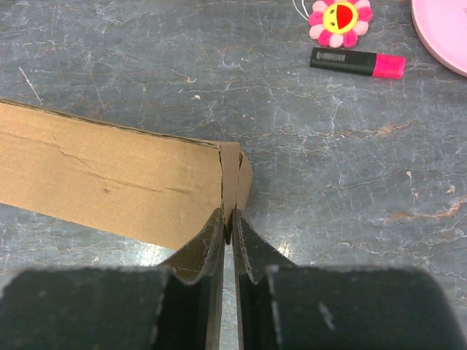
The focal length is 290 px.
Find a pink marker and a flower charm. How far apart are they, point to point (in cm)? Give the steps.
Pink marker: pixel (365, 63), depth ~ 32.8 cm
Flower charm: pixel (338, 21), depth ~ 33.6 cm
Difference in the image plane ~ 6.1 cm
Depth difference = 33.6 - 32.8 = 0.8 cm
Distance = sqrt(difference in the image plane**2 + depth difference**2) = sqrt(6.1**2 + 0.8**2) = 6.2 cm
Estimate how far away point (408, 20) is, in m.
0.35
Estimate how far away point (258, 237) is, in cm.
10.4
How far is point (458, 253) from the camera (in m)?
0.31
